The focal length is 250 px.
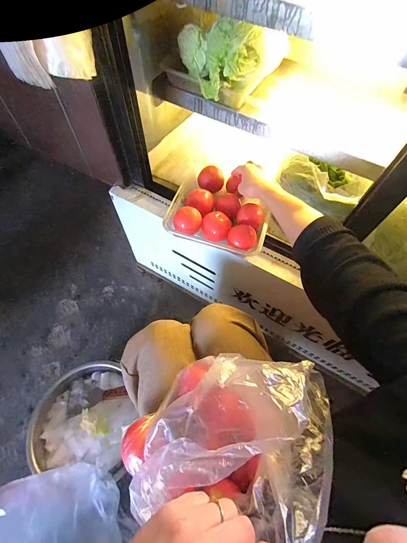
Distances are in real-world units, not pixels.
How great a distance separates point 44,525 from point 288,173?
900 millimetres

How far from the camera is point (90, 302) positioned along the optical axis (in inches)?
38.52

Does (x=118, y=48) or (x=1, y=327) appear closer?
(x=118, y=48)

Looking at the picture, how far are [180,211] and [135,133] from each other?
20.6 centimetres

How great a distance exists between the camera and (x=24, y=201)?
1.21 metres

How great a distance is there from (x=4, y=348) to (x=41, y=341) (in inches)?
4.47

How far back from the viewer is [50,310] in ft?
3.19

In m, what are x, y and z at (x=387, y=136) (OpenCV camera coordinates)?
(0.608, -0.447, 0.801)

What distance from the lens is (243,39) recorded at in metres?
0.47

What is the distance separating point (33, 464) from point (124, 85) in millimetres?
917

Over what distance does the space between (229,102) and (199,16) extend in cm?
18.4

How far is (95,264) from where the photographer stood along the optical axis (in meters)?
1.07

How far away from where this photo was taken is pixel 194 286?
0.91m

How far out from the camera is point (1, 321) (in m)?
0.95

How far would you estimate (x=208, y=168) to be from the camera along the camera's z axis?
0.68 m

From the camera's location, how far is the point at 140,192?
679mm

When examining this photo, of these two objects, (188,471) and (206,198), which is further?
(206,198)

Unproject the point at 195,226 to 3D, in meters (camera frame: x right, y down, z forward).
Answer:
(-0.017, -0.105, 0.578)

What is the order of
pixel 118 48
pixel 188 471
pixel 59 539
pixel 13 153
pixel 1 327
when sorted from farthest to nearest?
1. pixel 13 153
2. pixel 1 327
3. pixel 59 539
4. pixel 118 48
5. pixel 188 471

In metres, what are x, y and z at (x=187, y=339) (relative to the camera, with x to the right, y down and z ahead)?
(-0.029, 0.124, 0.461)

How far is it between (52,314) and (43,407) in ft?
1.12

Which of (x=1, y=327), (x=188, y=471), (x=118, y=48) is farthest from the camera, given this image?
(x=1, y=327)
